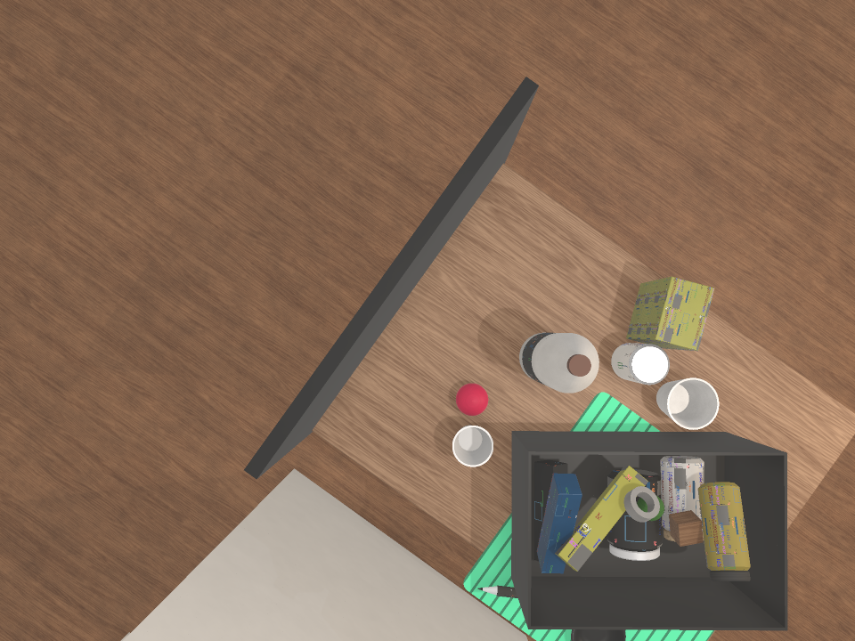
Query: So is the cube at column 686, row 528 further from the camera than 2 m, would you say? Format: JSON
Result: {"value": false}
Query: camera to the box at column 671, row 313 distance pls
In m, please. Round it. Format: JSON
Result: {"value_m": 1.1}
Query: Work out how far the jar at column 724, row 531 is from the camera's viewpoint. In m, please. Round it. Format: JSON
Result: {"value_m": 1.1}
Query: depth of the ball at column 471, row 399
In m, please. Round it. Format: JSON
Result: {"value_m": 1.2}
